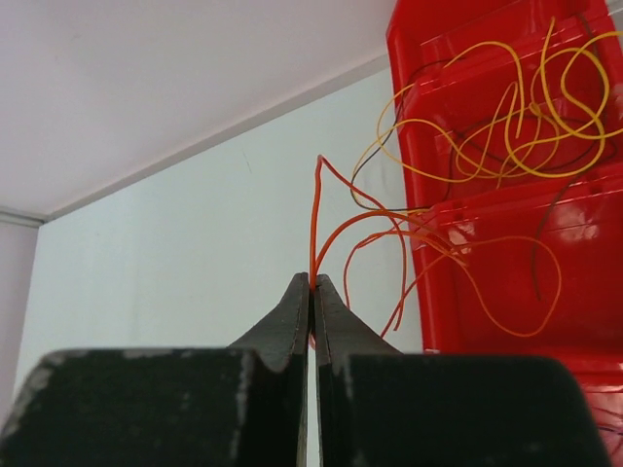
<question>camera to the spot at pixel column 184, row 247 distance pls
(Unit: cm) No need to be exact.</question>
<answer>60 centimetres</answer>
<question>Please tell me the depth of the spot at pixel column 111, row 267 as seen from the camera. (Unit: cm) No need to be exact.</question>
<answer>70 centimetres</answer>
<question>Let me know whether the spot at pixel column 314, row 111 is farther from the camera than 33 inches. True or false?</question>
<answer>false</answer>
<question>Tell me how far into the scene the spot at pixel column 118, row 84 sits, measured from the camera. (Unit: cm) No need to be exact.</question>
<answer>49 centimetres</answer>
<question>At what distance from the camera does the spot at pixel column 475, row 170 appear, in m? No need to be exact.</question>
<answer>0.37 metres</answer>
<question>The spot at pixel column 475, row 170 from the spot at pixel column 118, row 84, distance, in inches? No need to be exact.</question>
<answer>18 inches</answer>
